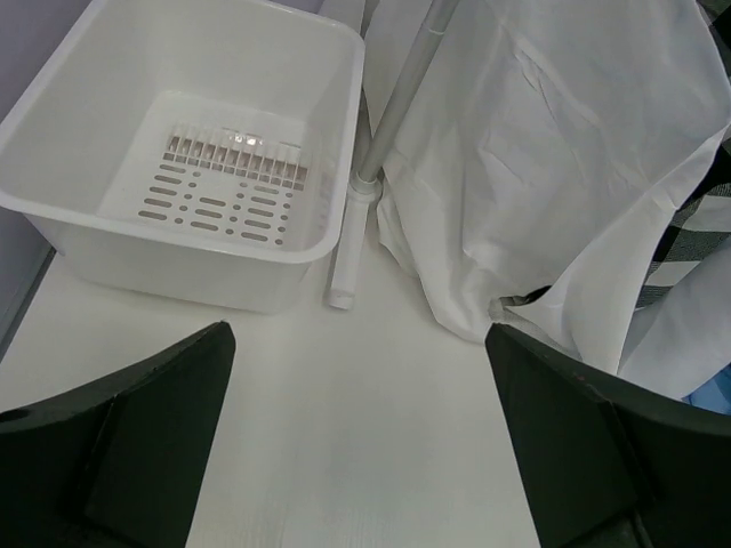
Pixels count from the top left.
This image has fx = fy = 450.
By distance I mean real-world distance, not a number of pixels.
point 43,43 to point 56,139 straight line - 14.7 cm
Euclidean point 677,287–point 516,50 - 28.6 cm
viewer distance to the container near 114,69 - 48.0 cm
